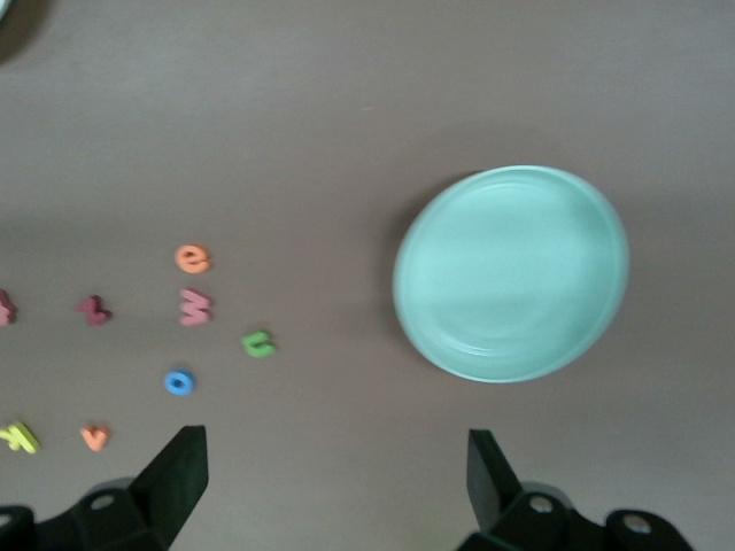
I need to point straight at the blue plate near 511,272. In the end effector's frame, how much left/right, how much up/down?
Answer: 14.1 cm to the right, then 3.6 cm up.
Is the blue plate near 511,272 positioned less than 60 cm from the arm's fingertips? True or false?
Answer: True.
